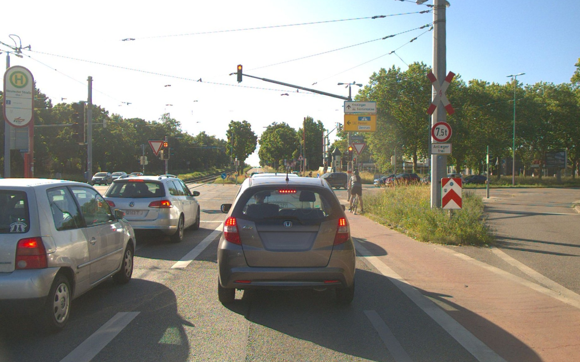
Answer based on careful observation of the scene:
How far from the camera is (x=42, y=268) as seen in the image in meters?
4.73

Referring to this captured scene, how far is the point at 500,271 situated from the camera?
8522 millimetres

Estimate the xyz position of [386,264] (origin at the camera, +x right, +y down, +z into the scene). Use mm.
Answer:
(1720, 1421, 9000)

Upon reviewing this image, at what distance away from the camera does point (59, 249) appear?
4.81 metres

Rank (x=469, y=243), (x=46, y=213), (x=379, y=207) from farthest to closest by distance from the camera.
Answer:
(x=379, y=207) → (x=469, y=243) → (x=46, y=213)

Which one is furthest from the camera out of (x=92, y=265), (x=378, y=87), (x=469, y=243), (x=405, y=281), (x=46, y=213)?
(x=378, y=87)

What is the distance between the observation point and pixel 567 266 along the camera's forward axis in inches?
358

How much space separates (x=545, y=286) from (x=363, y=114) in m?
23.3

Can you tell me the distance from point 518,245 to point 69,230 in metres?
10.1

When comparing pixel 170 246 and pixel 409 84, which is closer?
pixel 170 246

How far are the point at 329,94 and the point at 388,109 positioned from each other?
52124 millimetres

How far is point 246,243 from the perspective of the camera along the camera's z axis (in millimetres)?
5768

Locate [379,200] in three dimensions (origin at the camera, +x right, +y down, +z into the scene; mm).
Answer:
(3476, 710, 19543)

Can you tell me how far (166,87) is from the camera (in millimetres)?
23002

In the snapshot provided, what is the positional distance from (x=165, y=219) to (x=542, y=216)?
15758mm

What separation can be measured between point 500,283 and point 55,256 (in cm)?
605

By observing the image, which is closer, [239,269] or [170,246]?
[239,269]

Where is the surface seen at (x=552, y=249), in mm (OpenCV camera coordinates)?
(5851, 1453, 11258)

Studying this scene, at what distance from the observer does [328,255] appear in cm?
575

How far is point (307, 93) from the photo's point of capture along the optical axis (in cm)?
2526

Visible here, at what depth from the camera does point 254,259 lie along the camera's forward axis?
5.71 meters

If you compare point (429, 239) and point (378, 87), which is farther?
point (378, 87)

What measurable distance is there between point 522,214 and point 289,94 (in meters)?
12.6
